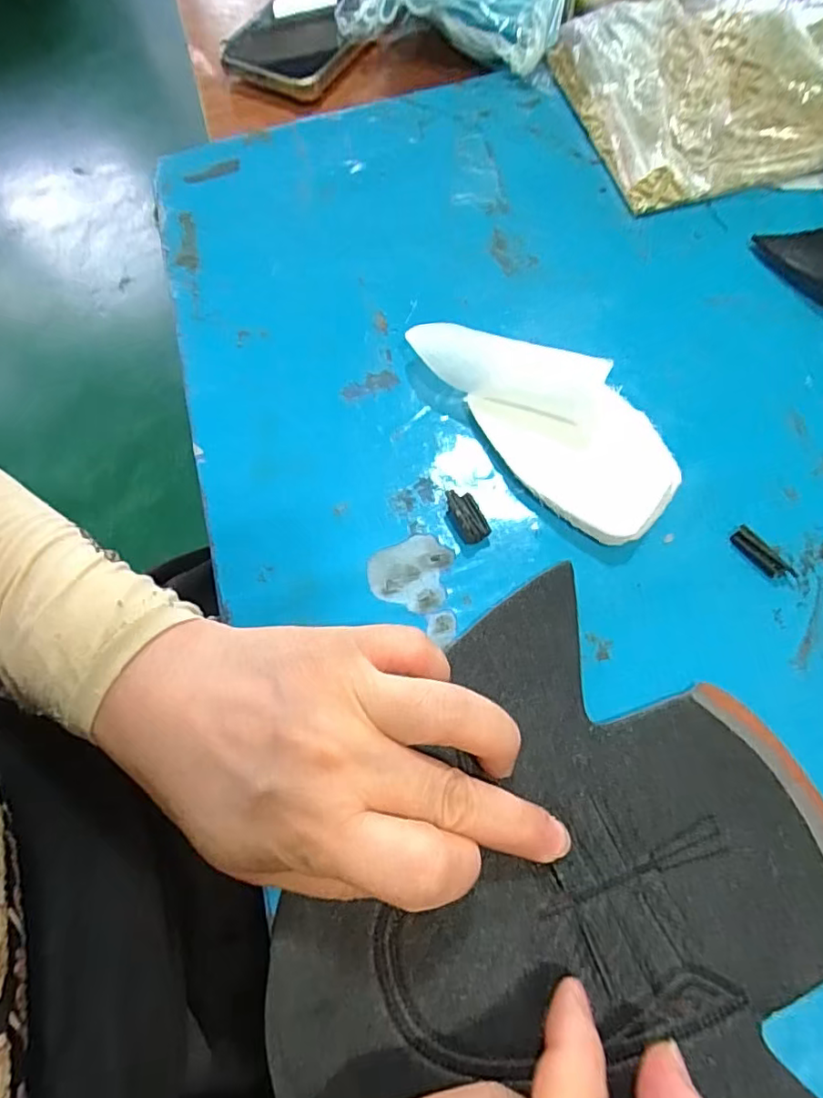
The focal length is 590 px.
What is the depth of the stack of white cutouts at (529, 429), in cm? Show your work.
Opposite edges: (452, 323), (629, 543)
True size ≈ 12.5 cm
Size in the image = √((629 − 452)² + (543 − 323)²) = 282 px
Depth = focal length × true size / size in the image = 590 × 12.5 / 282 = 26.2 cm
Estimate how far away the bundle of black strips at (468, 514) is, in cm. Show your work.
Opposite edges: (451, 489), (480, 543)
True size ≈ 2.6 cm
Size in the image = √((480 − 451)² + (543 − 489)²) = 61 px
Depth = focal length × true size / size in the image = 590 × 2.6 / 61 = 25.1 cm
